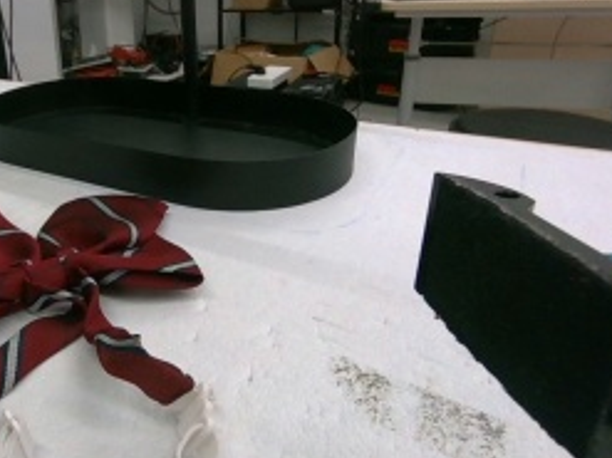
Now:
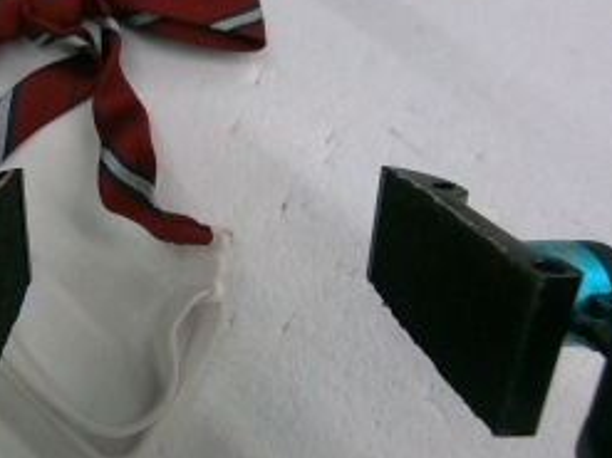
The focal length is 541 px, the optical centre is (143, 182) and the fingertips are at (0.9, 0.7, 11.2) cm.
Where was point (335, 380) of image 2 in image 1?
out of view
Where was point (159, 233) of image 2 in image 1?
[152, 391]
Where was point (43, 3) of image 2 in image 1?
[38, 275]
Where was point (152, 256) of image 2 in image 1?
[151, 431]
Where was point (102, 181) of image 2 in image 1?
[101, 355]
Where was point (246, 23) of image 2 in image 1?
[185, 267]
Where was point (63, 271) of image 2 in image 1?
[74, 456]
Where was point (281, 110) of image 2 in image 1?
[228, 320]
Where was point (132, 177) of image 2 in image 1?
[123, 341]
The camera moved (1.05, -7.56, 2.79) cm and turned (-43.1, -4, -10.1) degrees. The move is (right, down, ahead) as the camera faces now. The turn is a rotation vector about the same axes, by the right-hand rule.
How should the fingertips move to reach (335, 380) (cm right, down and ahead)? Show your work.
Match in image 1: out of view, so can't triangulate
Depth by eye: about 13.3 cm
Right of the camera = (x - centre x) * depth / focal length = (335 - 143) * 13.3 / 541 = 4.7 cm
Down from the camera = (y - centre y) * depth / focal length = (380 - 182) * 13.3 / 541 = 4.9 cm
Offset = (right, down, depth) - fingertips = (4.7, 4.9, 13.3) - (0.9, 0.7, 11.2) = (3.8, 4.2, 2.1) cm
Between the fingers? no
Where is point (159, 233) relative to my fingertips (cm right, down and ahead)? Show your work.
Match in image 1: (152, 391)
Lens distortion: small
With the camera's turn undone = (152, 391) rotated by (43.1, 4, 10.1) degrees = (192, -32)
Shift in y = -32 - 233 = -265 px
Pixels from centre = -32 - 182 = -214 px
Depth = (focal length * move down - pixels from centre * move ahead) / shift = (541 * (-7.56) - (-214) * 2.79) / (-265) = (-4089.96 - (-597.06)) / (-265) = -3492.9 / (-265) = 13.2 cm
Right of the camera = (x - centre x) * depth / focal length = (159 - 143) * 13.2 / 541 = 0.4 cm
Down from the camera = (y - centre y) * depth / focal length = (233 - 182) * 13.2 / 541 = 1.2 cm
Offset = (right, down, depth) - fingertips = (0.4, 1.2, 13.2) - (0.9, 0.7, 11.2) = (-0.5, 0.5, 2.0) cm
Between the fingers? no
